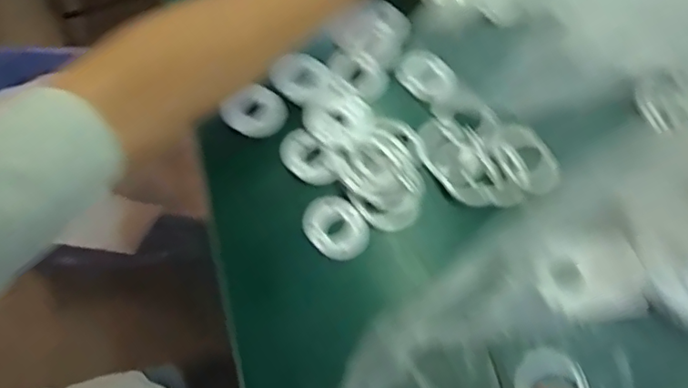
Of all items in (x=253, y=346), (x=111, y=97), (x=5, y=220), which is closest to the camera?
(x=5, y=220)

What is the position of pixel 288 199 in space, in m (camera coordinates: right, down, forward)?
(-0.048, 0.004, 0.462)

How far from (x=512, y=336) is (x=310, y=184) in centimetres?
19.5

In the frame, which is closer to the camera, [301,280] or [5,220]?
[5,220]

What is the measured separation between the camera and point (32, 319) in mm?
1124

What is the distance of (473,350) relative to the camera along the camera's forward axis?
0.38 metres

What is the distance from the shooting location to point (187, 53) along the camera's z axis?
34.6 cm

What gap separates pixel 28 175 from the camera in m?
0.26

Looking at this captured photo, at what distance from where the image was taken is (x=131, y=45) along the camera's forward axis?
328 millimetres

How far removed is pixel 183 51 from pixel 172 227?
878mm

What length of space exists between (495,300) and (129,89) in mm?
286

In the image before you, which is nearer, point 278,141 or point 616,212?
point 616,212

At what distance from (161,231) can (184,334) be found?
0.729 ft

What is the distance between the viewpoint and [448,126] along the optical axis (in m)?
0.47

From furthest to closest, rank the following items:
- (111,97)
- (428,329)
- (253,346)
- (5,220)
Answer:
(253,346) > (428,329) > (111,97) > (5,220)

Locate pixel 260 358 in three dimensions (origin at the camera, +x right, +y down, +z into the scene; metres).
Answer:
(-0.066, 0.130, 0.431)

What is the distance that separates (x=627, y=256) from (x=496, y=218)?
104 mm

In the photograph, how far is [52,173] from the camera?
26.6 cm

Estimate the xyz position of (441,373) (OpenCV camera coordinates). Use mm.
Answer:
(68, 125, 378)

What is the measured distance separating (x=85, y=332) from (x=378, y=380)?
0.99m

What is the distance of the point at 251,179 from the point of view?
466mm

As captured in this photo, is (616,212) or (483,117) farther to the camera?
(483,117)

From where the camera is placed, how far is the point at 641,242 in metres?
0.42
